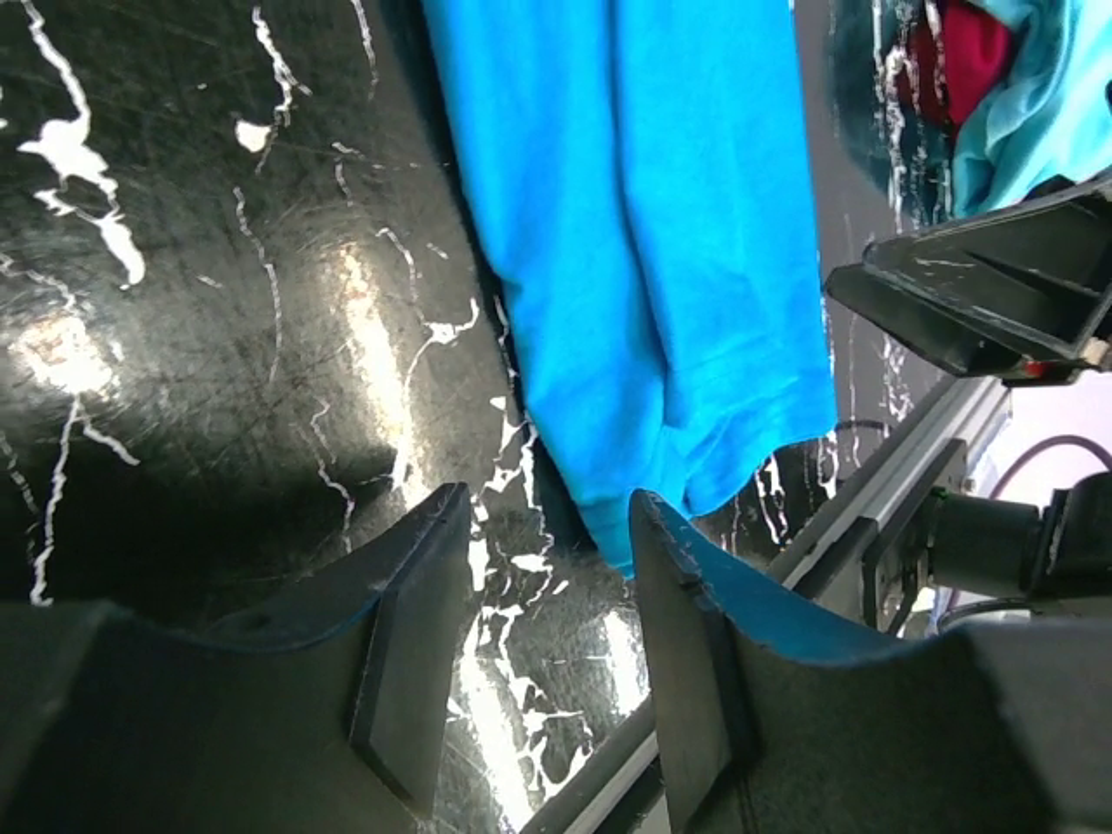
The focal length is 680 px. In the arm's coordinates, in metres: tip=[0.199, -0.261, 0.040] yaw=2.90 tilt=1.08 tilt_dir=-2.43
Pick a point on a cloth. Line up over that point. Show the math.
Cloth: at (638, 178)
Going straight down, the gripper lands at: (455, 492)
Error right in the picture ~ 0.056 m
Error up in the picture ~ 0.088 m
Picture right, in the arm's axes = (cos(yaw), sin(yaw)) = (cos(2.90), sin(2.90)) = (-0.971, 0.239)
Picture up, in the arm's axes = (-sin(yaw), cos(yaw)) = (-0.239, -0.971)
Move = error right * picture right + error up * picture up = 0.056 * (-0.971, 0.239) + 0.088 * (-0.239, -0.971) = (-0.075, -0.072) m
Target = tip + move = (0.199, -0.261) + (-0.075, -0.072) = (0.124, -0.333) m
Length of the move = sqrt((-0.075)**2 + (-0.072)**2) = 0.104 m
Lined up already (within 0.02 m)? 0.104 >= 0.02, so no
